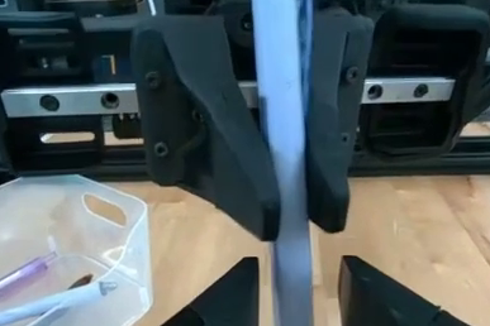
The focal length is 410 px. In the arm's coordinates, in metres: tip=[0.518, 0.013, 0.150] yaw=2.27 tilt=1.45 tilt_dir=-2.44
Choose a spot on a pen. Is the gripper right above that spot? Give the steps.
Pen: at (284, 225)
Where the gripper would land: (302, 275)
Offset right in the picture ~ -0.006 m
Offset up in the picture ~ -0.002 m
Picture right, in the arm's axes = (cos(yaw), sin(yaw)) = (cos(2.27), sin(2.27)) = (-0.644, 0.765)
Picture up, in the arm's axes = (-sin(yaw), cos(yaw)) = (-0.765, -0.644)
Move = offset right * picture right + offset up * picture up = -0.006 * (-0.644, 0.765) + (-0.002) * (-0.765, -0.644) = (0.005, -0.003) m
Goal = tip + move = (0.518, 0.013) + (0.005, -0.003) = (0.523, 0.010) m
Distance to move = sqrt(0.005**2 + (-0.003)**2) = 0.006 m
Lined up (within 0.02 m)? 0.006 < 0.02, so yes
